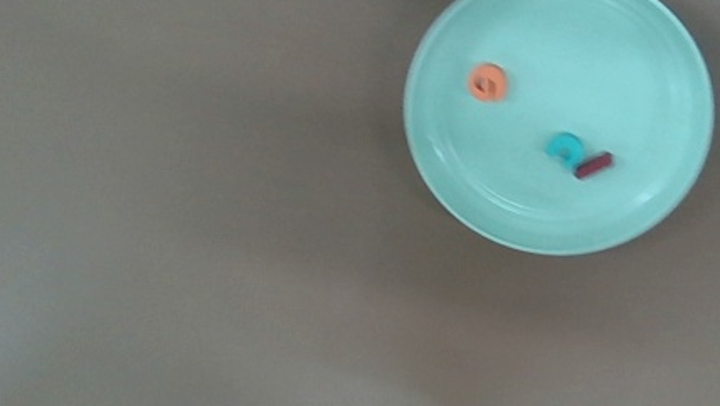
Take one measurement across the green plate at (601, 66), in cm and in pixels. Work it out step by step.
Physical size ≈ 19.7 cm
Edges: (404, 110), (712, 110)
Size in the image = 712 - 404 = 308 px
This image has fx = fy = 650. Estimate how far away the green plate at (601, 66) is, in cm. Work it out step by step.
Distance = focal length * physical size / size in the image = 650 * 19.7 / 308 = 41.6 cm
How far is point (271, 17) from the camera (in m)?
0.450
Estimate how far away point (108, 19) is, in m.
0.469
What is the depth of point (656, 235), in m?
0.477
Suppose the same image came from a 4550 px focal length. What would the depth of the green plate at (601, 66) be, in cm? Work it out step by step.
Distance = focal length * physical size / size in the image = 4550 * 19.7 / 308 = 291.0 cm
